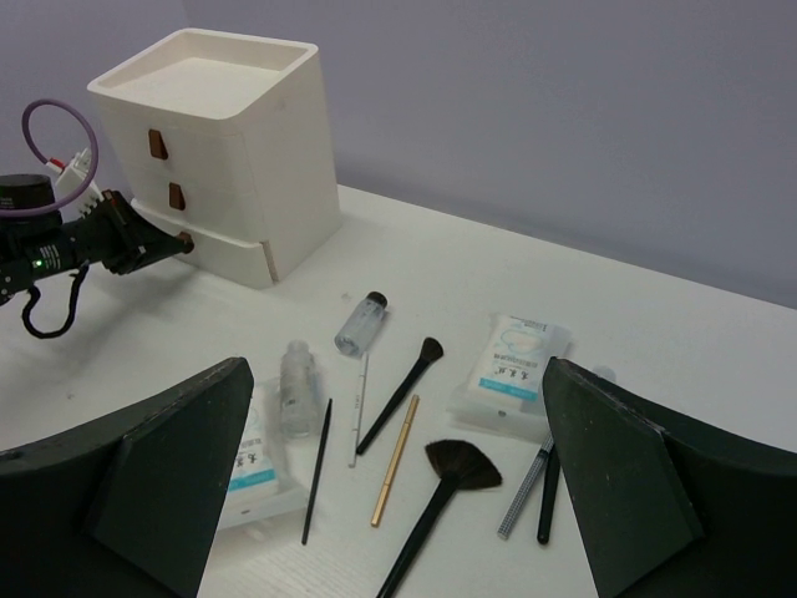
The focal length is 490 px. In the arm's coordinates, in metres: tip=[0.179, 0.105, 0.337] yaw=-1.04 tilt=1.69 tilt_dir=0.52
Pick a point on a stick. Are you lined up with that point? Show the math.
Stick: pixel (395, 460)
Going straight down, the gripper lands: below the picture
Offset right in the picture: about -0.015 m
Offset up in the picture: about 0.158 m
Picture right, in the arm's axes = (cos(yaw), sin(yaw)) = (cos(-1.04), sin(-1.04)) = (0.506, -0.862)
Picture up, in the arm's axes = (-sin(yaw), cos(yaw)) = (0.862, 0.506)
Move = offset right * picture right + offset up * picture up = -0.015 * (0.506, -0.862) + 0.158 * (0.862, 0.506) = (0.129, 0.093) m
Goal = tip + move = (0.179, 0.105) + (0.129, 0.093) = (0.308, 0.198) m
Distance to move = sqrt(0.129^2 + 0.093^2) = 0.159 m
Lined up (within 0.02 m)? 0.159 >= 0.02, so no
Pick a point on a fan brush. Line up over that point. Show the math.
Fan brush: pixel (461, 467)
Going straight down, the gripper lands: below the picture
Offset right in the picture: about 0.051 m
Offset up in the picture: about 0.148 m
Picture right, in the arm's axes = (cos(yaw), sin(yaw)) = (cos(-1.04), sin(-1.04)) = (0.506, -0.862)
Picture up, in the arm's axes = (-sin(yaw), cos(yaw)) = (0.862, 0.506)
Move = offset right * picture right + offset up * picture up = 0.051 * (0.506, -0.862) + 0.148 * (0.862, 0.506) = (0.153, 0.031) m
Goal = tip + move = (0.179, 0.105) + (0.153, 0.031) = (0.332, 0.136) m
Distance to move = sqrt(0.153^2 + 0.031^2) = 0.156 m
Already lined up (within 0.02 m)? 0.156 >= 0.02, so no
